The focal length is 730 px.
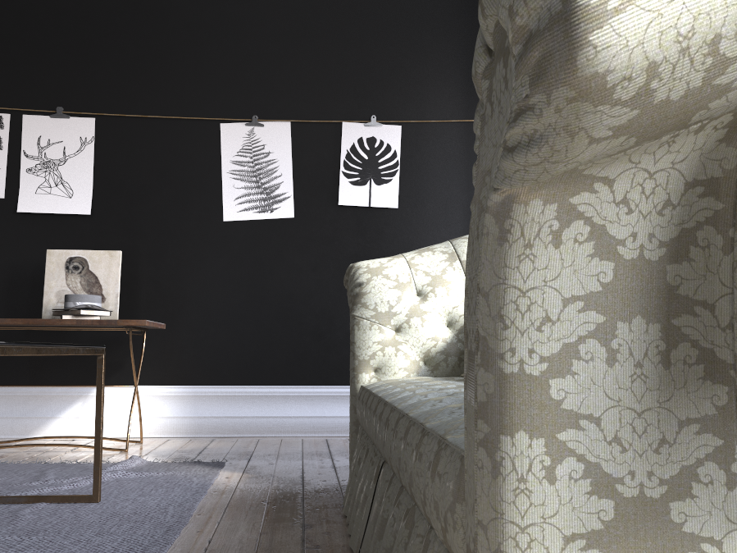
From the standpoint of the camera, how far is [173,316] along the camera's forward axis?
472 cm

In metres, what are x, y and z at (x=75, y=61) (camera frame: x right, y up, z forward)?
(-1.93, 1.41, 4.83)

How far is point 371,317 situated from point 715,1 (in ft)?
7.99

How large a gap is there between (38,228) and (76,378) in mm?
995

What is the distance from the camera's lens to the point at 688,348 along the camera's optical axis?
73 centimetres

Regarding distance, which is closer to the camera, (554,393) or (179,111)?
(554,393)

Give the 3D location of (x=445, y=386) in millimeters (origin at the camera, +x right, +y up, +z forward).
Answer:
(220, -312, 2065)

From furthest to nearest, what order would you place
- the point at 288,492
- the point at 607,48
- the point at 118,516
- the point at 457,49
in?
the point at 457,49, the point at 288,492, the point at 118,516, the point at 607,48

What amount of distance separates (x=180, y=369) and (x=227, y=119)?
168 centimetres

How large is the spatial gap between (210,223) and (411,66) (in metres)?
1.75

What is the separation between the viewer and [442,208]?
16.3ft

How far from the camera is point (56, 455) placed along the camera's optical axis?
12.3ft

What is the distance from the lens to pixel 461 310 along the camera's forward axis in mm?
2971

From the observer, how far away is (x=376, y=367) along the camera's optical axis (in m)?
2.92

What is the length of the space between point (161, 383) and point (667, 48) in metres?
4.47

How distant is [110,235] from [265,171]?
3.57 ft

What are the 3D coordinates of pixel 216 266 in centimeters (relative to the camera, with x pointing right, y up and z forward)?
(-99, 7, 478)

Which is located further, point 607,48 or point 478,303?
point 478,303

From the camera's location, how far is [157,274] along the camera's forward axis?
4736mm

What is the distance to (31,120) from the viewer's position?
4.76 metres

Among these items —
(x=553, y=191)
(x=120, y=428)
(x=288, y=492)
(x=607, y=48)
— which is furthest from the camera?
(x=120, y=428)

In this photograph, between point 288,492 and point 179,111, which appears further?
point 179,111

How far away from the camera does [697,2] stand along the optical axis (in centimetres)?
56
